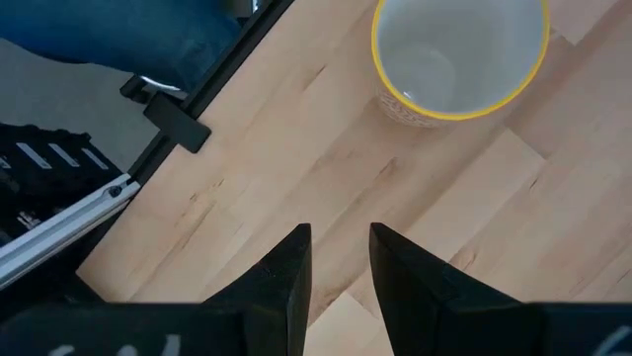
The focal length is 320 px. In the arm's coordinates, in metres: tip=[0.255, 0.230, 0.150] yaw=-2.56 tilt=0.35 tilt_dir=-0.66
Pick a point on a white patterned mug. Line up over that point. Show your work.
White patterned mug: at (450, 90)
Where the gripper would land: (350, 194)
Error right in the picture ~ 0.080 m
Error up in the picture ~ 0.086 m
Picture right, in the arm's axes = (cos(yaw), sin(yaw)) = (cos(-2.56), sin(-2.56)) = (-0.836, -0.549)
Picture up, in the arm's axes = (-sin(yaw), cos(yaw)) = (0.549, -0.836)
Move = error right * picture right + error up * picture up = 0.080 * (-0.836, -0.549) + 0.086 * (0.549, -0.836) = (-0.020, -0.116) m
Target = tip + move = (0.255, 0.230) + (-0.020, -0.116) = (0.235, 0.114) m
Distance to move = sqrt((-0.020)**2 + (-0.116)**2) = 0.118 m
Lined up before the move (within 0.02 m)? 0.118 >= 0.02, so no
